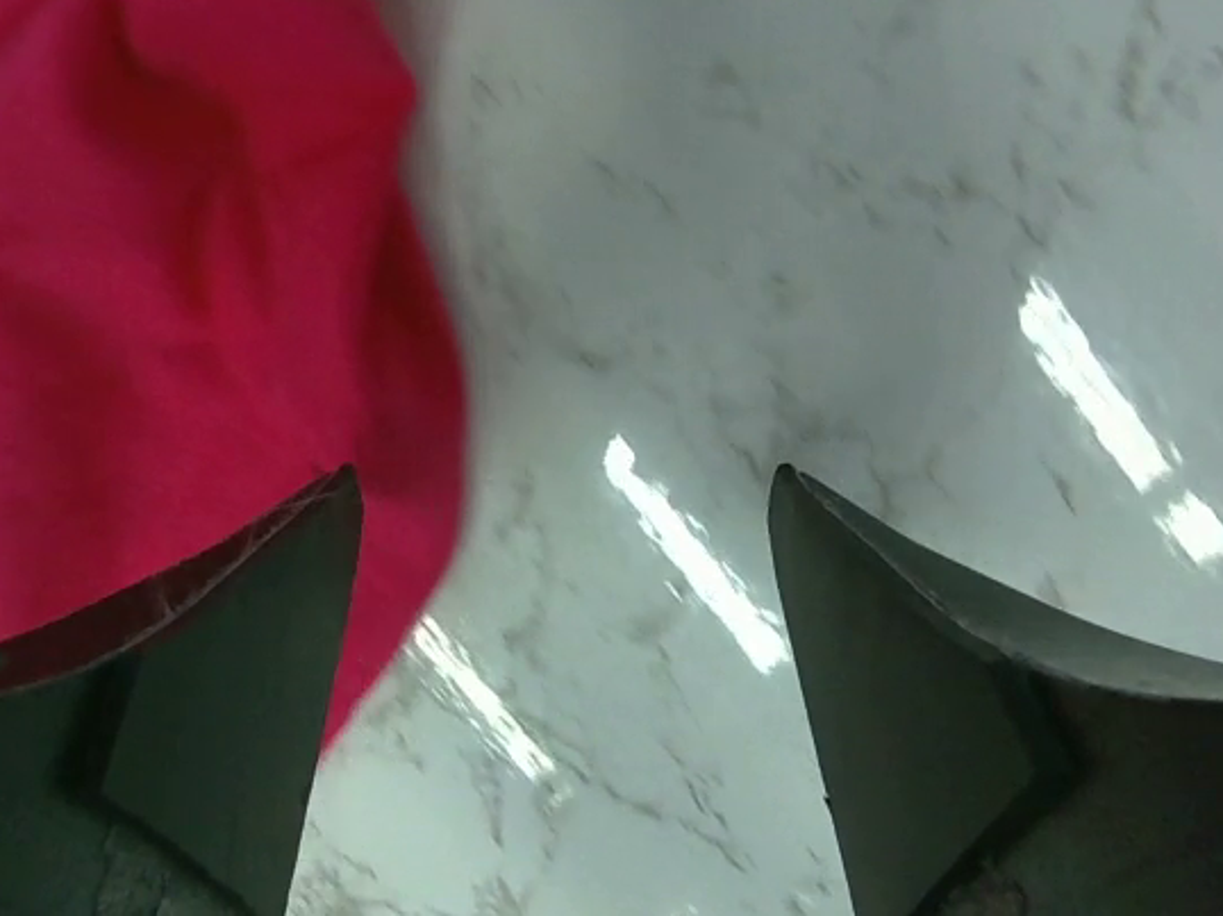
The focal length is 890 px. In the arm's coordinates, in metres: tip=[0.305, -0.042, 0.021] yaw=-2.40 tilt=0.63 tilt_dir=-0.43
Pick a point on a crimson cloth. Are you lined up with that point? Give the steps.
Crimson cloth: at (148, 307)
Going straight down, the gripper lands at: (585, 466)
Gap right in the image ≈ -0.073 m
Gap up in the image ≈ 0.030 m
Image right, in the arm's axes = (cos(yaw), sin(yaw)) = (cos(-2.40), sin(-2.40)) = (-0.737, -0.675)
Image up, in the arm's axes = (-sin(yaw), cos(yaw)) = (0.675, -0.737)
Move = gap right × image right + gap up × image up = -0.073 × (-0.737, -0.675) + 0.030 × (0.675, -0.737) = (0.074, 0.027) m
New position = tip + move = (0.305, -0.042) + (0.074, 0.027) = (0.379, -0.015) m
Distance to move = √(0.074² + 0.027²) = 0.079 m
Lined up (within 0.02 m)? 0.079 ≥ 0.02, so no
